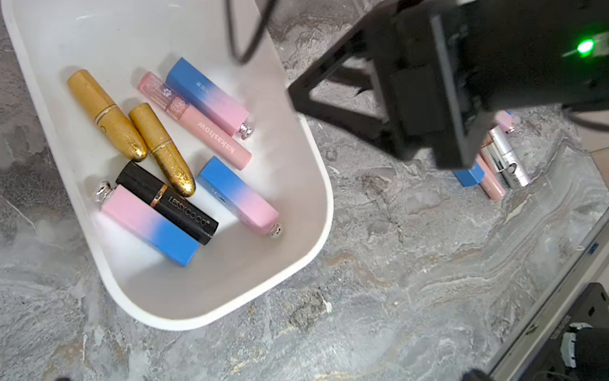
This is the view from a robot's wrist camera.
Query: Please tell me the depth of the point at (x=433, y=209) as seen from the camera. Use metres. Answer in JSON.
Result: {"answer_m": 0.428}
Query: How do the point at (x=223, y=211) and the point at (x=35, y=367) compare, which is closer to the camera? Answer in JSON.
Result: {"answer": "point at (x=35, y=367)"}
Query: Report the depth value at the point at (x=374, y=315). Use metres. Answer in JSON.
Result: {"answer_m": 0.366}
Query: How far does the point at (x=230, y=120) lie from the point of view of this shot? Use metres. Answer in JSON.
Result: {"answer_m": 0.308}
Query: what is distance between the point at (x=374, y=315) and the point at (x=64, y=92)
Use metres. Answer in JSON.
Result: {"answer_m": 0.311}
